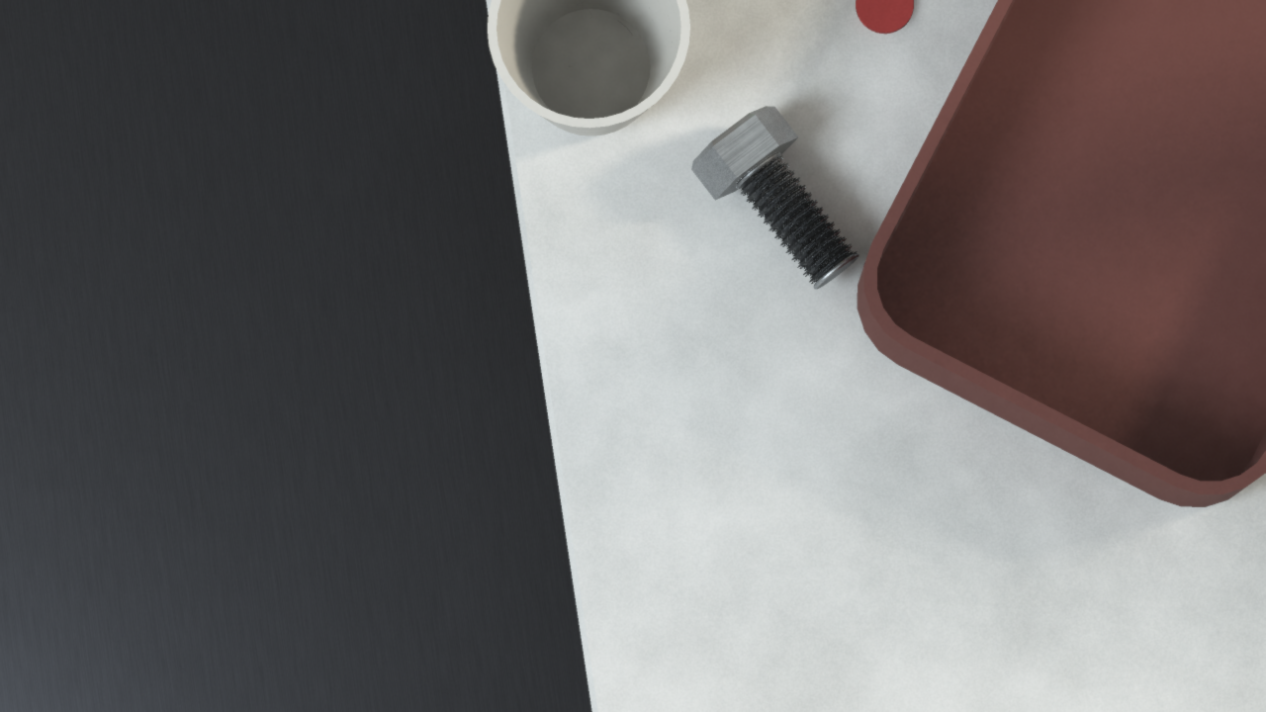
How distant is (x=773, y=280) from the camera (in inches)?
65.38

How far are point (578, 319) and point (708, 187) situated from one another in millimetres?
65

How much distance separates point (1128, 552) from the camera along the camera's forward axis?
1.65 m

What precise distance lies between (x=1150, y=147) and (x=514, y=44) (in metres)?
0.22

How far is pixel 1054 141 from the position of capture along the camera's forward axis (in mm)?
1662

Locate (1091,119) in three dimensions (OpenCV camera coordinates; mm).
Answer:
(158, -82, 1662)

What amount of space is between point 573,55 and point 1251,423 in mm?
265

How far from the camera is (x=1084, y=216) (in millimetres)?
1658

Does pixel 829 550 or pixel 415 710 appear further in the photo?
pixel 415 710

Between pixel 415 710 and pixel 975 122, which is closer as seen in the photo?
pixel 975 122

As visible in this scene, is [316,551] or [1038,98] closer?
[1038,98]

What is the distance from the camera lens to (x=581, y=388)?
1656mm

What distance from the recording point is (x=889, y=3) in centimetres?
167.0

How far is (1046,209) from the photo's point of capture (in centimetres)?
165.9

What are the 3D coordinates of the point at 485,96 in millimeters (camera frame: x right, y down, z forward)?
(-77, -135, 2504)

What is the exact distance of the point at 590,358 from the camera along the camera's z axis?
65.26 inches

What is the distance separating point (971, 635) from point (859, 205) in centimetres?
15.3

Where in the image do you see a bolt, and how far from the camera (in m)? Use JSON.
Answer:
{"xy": [773, 191], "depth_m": 1.643}
